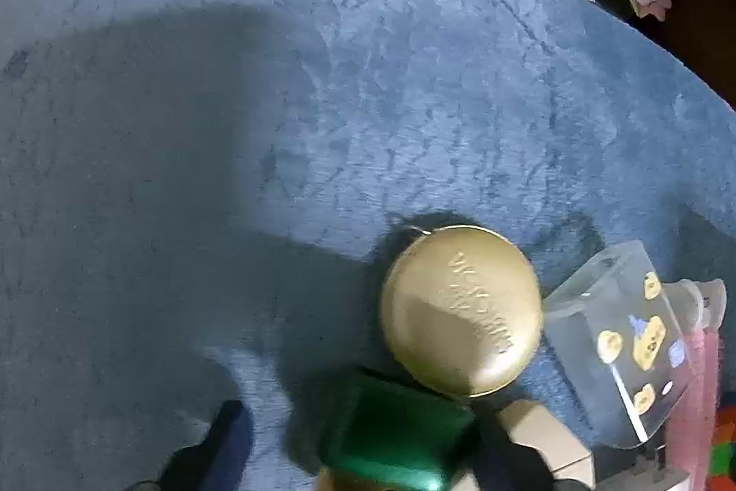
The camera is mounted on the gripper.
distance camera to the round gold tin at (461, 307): 124 millimeters
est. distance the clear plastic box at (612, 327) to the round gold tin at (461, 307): 52 millimeters
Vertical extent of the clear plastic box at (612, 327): 28 millimeters
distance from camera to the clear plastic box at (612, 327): 119 millimeters
